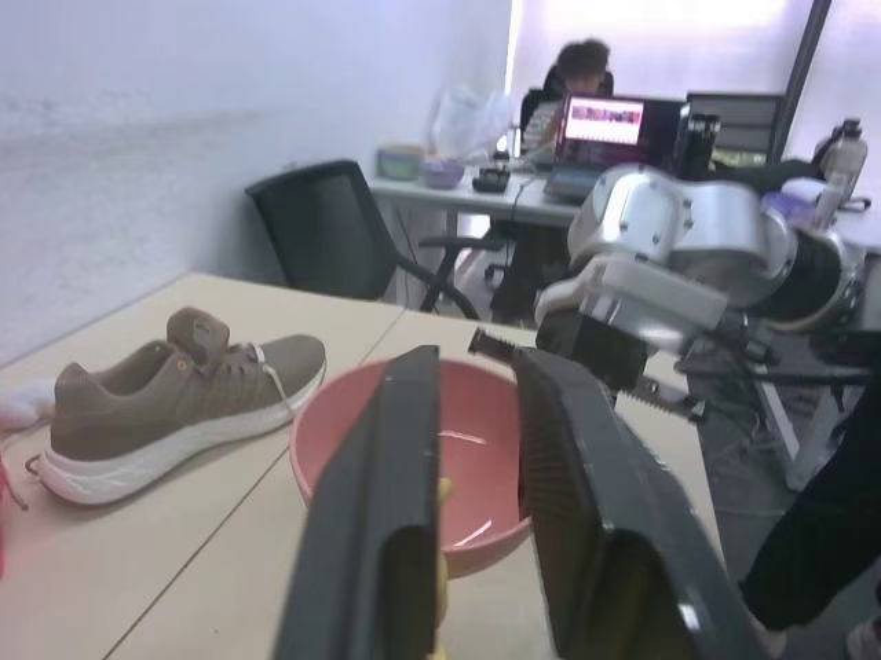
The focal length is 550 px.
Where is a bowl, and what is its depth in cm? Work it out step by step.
Pixel: (399, 161)
Edge pixels: (377, 162), (421, 162)
Size in the image = 421 − 377 = 44 px
Real size ≈ 11.9 cm
Distance from the camera = focal length × real size / size in the image = 550 × 11.9 / 44 = 148.8 cm
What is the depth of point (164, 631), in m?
0.346
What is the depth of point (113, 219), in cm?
72.0
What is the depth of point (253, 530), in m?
0.418
